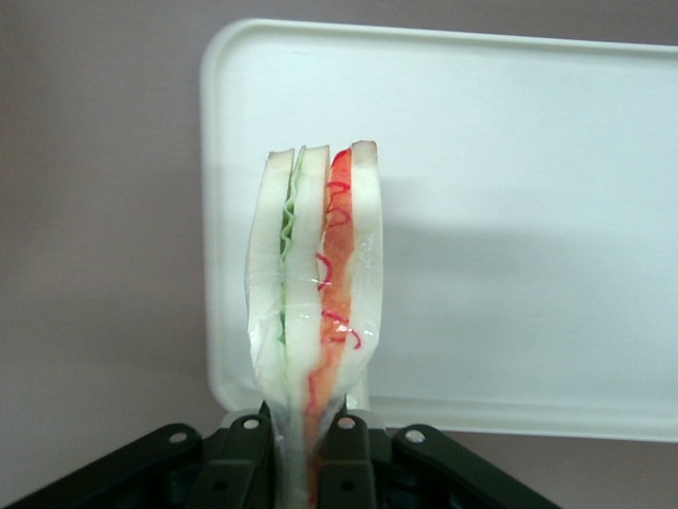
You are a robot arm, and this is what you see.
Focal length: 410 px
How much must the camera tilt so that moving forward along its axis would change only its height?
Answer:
15 deg
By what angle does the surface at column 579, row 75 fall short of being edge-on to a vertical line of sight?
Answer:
90 deg
